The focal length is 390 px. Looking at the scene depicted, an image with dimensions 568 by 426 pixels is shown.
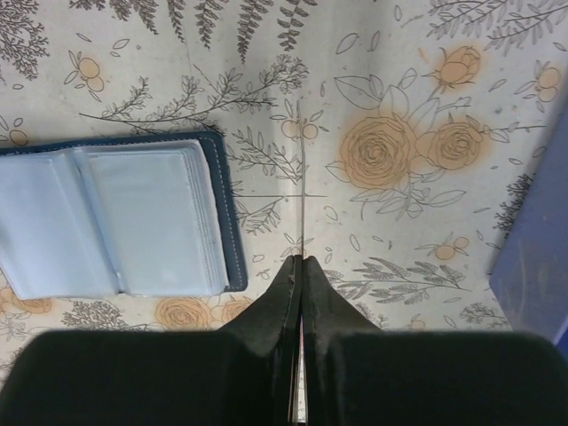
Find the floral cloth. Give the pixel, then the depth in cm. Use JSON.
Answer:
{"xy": [386, 151], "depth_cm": 20.3}

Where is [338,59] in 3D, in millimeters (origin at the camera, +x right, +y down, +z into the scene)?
(27, -74, 185)

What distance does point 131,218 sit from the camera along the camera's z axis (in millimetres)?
221

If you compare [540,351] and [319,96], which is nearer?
[540,351]

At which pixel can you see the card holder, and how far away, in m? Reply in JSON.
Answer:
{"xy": [92, 217], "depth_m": 0.226}

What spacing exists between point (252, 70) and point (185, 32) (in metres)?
0.04

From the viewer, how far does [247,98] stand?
19.7 centimetres

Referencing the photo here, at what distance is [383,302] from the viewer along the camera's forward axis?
0.25 meters

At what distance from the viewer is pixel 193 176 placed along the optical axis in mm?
209

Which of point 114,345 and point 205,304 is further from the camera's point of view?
point 205,304

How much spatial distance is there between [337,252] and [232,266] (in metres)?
0.07

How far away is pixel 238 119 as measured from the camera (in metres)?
0.20

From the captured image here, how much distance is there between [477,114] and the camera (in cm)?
19.0

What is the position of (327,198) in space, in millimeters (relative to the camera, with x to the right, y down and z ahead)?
(25, -8, 219)

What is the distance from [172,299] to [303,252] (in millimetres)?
98

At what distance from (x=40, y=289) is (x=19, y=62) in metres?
0.14

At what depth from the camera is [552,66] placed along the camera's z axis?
0.580 feet

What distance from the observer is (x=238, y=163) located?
214 mm

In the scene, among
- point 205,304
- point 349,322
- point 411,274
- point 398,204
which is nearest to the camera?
point 349,322

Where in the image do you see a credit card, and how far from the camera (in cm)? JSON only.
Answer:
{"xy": [301, 177], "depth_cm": 21.5}
